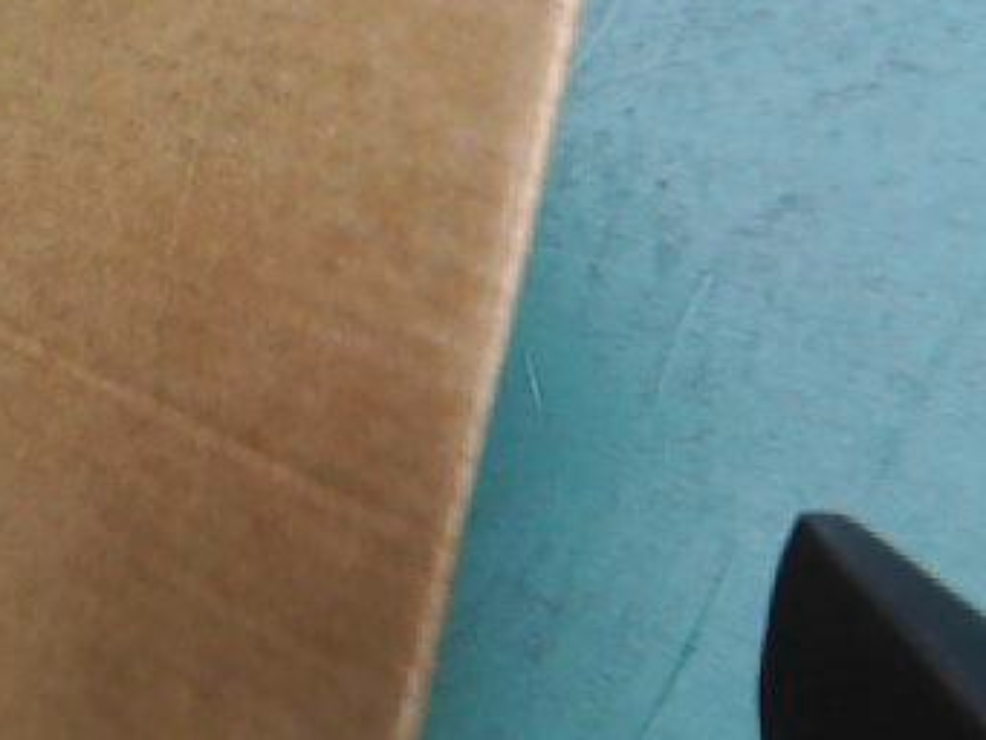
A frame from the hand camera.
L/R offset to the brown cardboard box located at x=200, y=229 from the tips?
left: 0.7 in
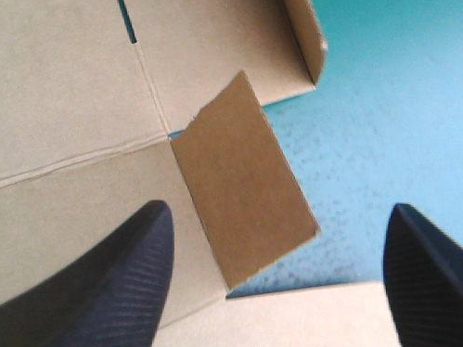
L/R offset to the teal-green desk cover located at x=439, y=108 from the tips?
right: 5.0 in
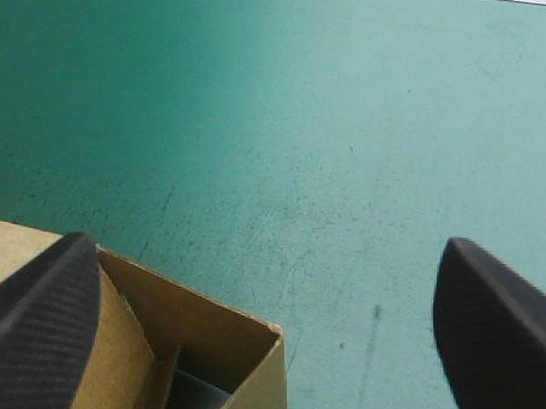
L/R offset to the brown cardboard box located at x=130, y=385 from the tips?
left: 3.6 in
